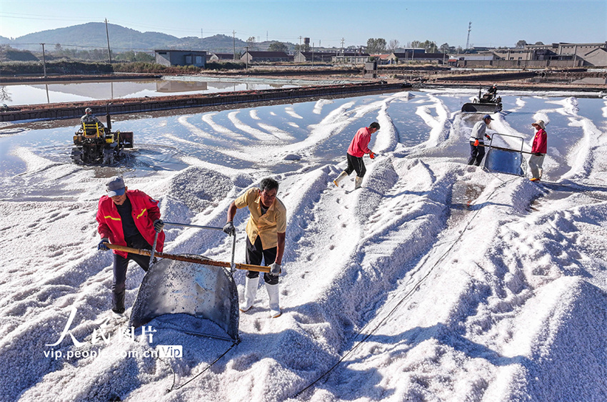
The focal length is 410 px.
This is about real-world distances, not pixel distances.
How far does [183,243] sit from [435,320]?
3549mm

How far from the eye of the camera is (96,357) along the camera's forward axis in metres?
3.61

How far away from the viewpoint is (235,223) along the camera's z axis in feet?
22.1

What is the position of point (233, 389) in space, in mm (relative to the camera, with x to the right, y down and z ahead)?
(-543, 1467, 3225)

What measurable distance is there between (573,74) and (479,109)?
37469 mm

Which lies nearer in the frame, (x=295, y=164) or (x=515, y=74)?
(x=295, y=164)

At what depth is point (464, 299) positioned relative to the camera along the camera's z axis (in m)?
4.35

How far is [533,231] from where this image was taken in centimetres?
581

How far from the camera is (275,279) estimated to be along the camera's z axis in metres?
4.09

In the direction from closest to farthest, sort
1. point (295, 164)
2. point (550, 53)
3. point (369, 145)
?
point (295, 164), point (369, 145), point (550, 53)

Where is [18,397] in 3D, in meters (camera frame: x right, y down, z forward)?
(-2.18, 1.50, 3.16)

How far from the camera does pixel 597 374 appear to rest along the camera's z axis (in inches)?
134

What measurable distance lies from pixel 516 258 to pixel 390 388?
2.98 metres

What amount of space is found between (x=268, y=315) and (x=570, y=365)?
272cm

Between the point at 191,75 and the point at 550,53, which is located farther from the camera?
the point at 550,53

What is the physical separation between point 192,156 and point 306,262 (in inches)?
293

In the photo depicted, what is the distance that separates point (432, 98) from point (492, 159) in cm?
1806

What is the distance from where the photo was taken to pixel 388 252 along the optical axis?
5.61m

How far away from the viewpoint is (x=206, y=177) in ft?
28.1

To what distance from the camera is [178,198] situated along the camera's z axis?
7543 mm

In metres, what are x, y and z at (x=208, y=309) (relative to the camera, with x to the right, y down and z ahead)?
(-0.91, 1.04, 3.96)

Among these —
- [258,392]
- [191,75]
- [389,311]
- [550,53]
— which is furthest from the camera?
[550,53]

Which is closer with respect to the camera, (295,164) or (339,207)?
(339,207)
